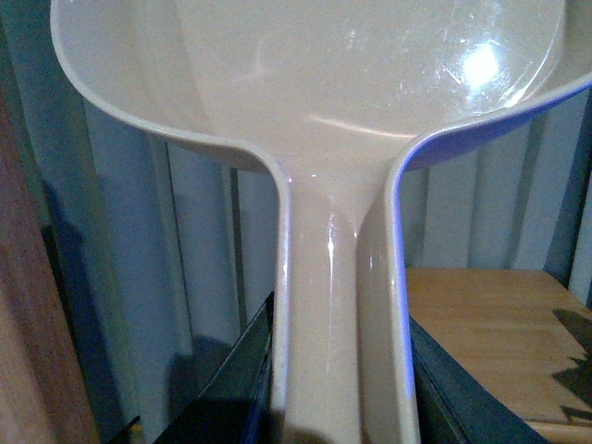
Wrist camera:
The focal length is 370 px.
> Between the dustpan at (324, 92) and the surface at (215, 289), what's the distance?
They're about 693 mm apart.
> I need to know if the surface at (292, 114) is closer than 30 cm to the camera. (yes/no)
Yes.
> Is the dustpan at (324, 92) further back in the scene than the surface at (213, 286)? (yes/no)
No.
